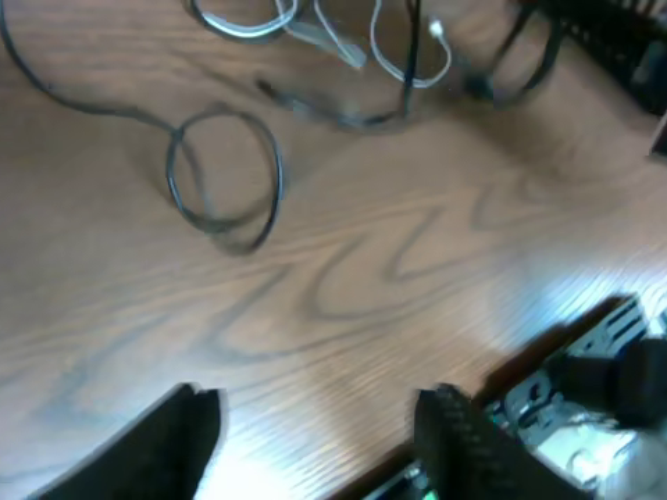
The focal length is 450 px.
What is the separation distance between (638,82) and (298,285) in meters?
0.291

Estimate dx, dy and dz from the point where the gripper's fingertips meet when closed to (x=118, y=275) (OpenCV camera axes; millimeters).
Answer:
(-157, -15, 236)

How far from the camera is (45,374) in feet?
0.978

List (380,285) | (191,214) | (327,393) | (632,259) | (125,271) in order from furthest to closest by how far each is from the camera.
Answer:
(632,259) → (380,285) → (327,393) → (191,214) → (125,271)

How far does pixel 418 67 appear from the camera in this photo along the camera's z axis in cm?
52.4

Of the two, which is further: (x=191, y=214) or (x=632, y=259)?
(x=632, y=259)

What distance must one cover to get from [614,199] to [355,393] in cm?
52.0

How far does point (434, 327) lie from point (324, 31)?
326 mm

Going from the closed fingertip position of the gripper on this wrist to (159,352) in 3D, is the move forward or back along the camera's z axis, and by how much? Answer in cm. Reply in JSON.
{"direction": "forward", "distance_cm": 24.1}

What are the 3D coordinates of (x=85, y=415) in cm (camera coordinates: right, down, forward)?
(-17.2, 11.5, 30.6)

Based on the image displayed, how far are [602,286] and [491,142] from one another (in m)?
0.260

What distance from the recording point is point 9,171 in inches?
12.08

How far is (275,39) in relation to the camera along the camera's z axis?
43.4 centimetres

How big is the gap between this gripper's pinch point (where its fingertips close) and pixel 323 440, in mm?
323

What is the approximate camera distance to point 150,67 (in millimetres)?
369

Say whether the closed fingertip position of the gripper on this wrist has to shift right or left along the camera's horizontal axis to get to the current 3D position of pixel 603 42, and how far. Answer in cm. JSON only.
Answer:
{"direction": "right", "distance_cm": 11.8}

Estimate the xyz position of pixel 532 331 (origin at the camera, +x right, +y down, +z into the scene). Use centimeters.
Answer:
(23.6, 9.7, 54.3)

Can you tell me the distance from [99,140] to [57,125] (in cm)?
3.0

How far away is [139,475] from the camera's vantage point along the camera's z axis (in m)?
0.064

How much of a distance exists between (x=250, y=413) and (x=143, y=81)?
11.22 inches

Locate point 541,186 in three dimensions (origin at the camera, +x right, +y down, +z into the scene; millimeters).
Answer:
(270, -83, 596)

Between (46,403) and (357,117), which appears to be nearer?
(46,403)

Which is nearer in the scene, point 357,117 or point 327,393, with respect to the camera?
point 327,393

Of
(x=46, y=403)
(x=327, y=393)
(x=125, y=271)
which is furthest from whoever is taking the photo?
(x=327, y=393)

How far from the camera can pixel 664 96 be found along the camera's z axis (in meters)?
0.160

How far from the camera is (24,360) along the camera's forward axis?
0.294 meters

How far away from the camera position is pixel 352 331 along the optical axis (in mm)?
422
